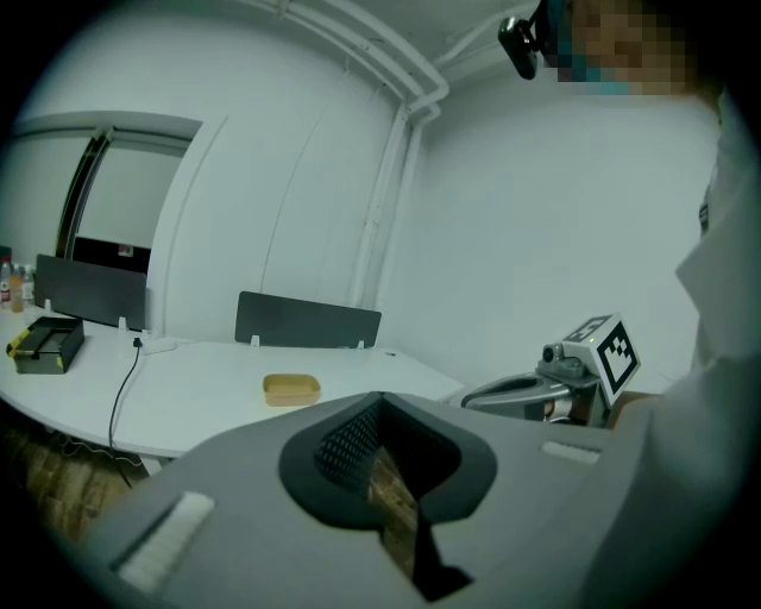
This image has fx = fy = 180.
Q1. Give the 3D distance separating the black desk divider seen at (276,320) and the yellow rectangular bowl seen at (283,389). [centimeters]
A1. 37.3 cm

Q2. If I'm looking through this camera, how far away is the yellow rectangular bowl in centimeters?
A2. 49.2 cm

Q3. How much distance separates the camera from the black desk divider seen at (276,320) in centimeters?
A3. 76.0 cm

